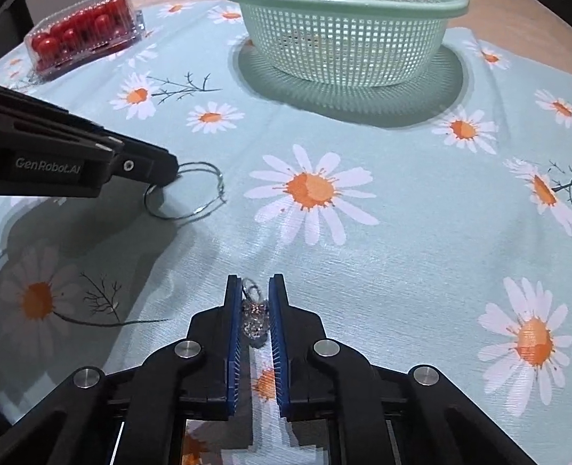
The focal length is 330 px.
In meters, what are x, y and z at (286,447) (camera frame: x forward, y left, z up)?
(0.104, -0.003, -0.081)

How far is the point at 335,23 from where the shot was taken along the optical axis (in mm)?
167

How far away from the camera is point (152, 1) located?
0.477 m

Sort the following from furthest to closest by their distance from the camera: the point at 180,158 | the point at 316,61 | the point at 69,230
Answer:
the point at 316,61
the point at 180,158
the point at 69,230

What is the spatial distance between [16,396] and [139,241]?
111 mm

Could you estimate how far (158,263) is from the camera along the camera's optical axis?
14.6cm

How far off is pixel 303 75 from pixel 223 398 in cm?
23.0

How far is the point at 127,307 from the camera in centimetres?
13.6

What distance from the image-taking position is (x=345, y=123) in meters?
0.204

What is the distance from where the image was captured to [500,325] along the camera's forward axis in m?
0.118

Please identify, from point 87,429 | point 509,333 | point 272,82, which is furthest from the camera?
point 272,82

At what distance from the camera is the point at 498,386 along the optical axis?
0.104 meters

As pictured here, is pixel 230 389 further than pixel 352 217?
No

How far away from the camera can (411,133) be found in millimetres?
198

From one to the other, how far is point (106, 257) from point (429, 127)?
21.5 centimetres

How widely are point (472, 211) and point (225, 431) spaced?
0.507 ft

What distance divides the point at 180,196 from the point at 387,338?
123mm

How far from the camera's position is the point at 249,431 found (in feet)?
0.355

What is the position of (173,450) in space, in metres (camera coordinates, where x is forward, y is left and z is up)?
(0.048, 0.019, -0.041)

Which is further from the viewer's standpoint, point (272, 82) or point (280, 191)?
point (272, 82)

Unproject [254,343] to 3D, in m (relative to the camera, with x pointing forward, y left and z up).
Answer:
(0.127, 0.012, -0.045)

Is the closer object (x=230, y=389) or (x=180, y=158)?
(x=230, y=389)

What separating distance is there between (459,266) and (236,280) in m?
0.099
